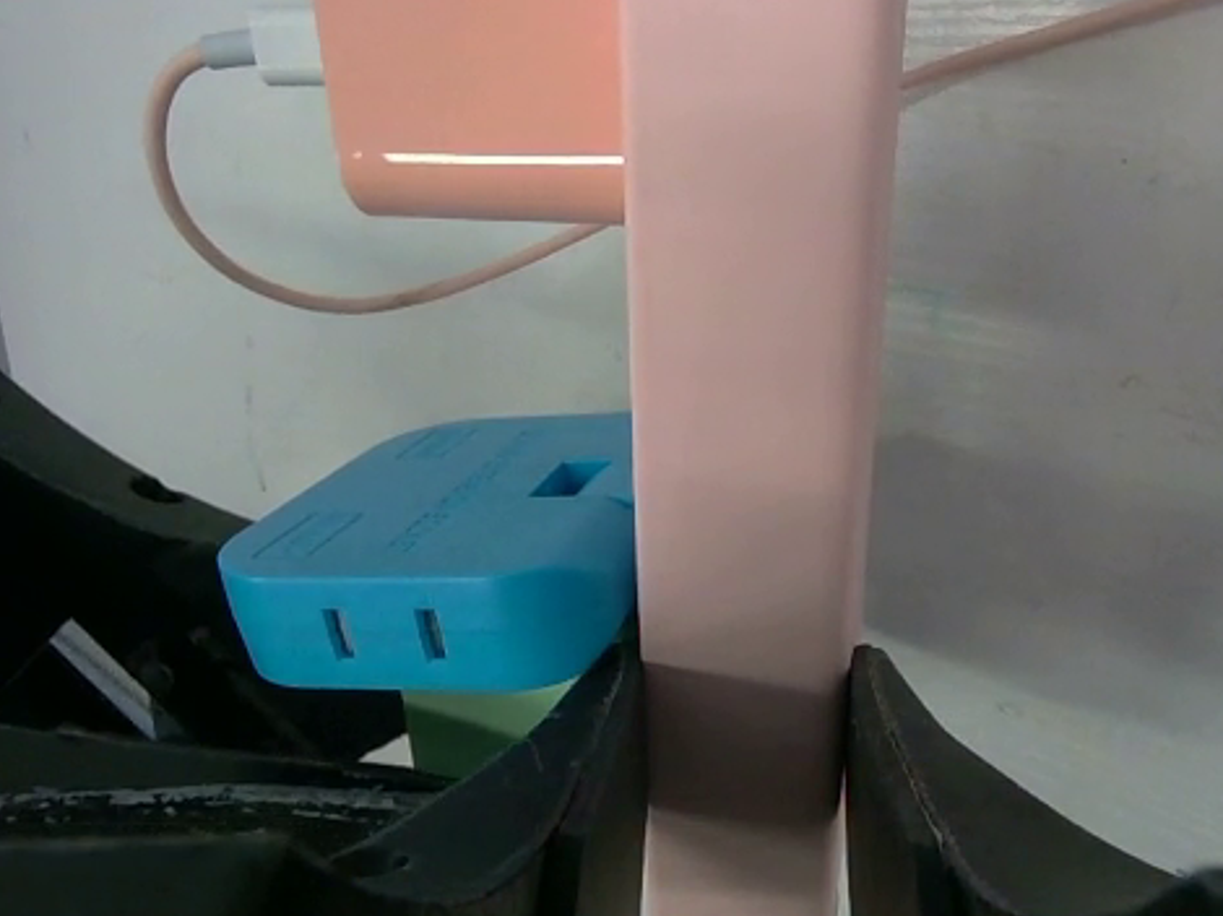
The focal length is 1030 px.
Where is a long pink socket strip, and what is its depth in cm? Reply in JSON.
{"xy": [763, 14], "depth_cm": 9.8}
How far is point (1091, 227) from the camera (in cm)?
17.8
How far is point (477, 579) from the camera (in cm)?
12.0
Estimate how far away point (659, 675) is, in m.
0.130
